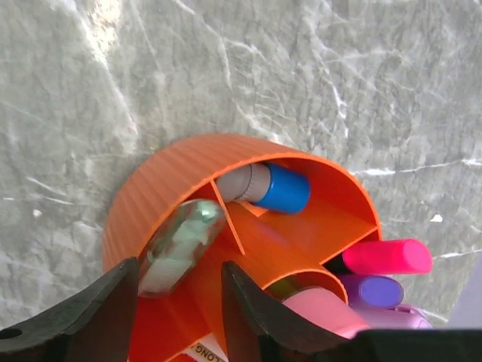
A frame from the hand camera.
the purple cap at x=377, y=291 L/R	right
